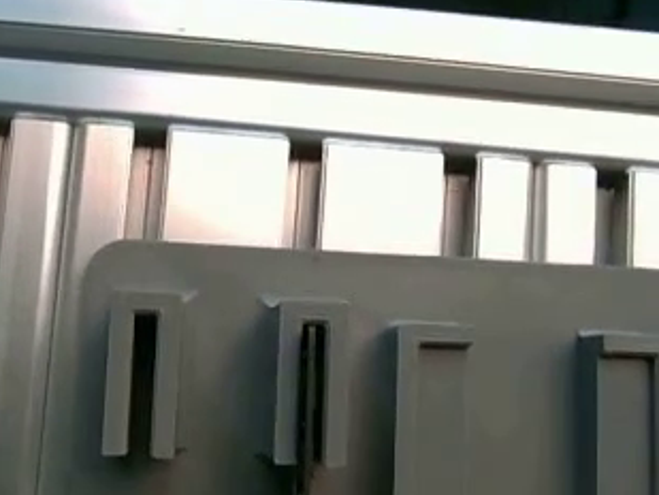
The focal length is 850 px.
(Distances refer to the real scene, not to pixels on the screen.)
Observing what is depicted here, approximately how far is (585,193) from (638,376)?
4.9 centimetres

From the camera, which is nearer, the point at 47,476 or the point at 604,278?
the point at 47,476

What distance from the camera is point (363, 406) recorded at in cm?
20.2

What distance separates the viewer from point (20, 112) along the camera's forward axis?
20.4 centimetres

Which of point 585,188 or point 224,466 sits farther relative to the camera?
point 585,188

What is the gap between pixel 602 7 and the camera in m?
1.137

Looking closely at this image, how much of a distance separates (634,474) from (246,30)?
14.1 cm

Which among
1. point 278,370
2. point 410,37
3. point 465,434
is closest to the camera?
point 278,370

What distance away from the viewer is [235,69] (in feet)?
0.717

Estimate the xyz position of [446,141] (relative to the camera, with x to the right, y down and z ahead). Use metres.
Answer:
(0.029, -0.027, 0.223)

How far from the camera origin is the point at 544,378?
0.695 feet

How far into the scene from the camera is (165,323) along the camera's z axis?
0.179 m

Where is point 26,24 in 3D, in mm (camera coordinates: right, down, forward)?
(-76, -56, 206)

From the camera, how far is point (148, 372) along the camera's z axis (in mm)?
184

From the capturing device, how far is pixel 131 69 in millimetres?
210

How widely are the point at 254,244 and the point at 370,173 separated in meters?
0.034

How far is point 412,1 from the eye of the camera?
1092mm

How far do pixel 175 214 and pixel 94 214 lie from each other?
0.020 meters

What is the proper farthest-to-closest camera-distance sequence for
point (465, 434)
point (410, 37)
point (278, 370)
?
1. point (410, 37)
2. point (465, 434)
3. point (278, 370)

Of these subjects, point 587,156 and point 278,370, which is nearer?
point 278,370

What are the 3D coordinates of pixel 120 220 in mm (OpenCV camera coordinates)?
(-52, -7, 204)

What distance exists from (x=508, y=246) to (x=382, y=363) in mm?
46

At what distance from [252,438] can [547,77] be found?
0.119 metres
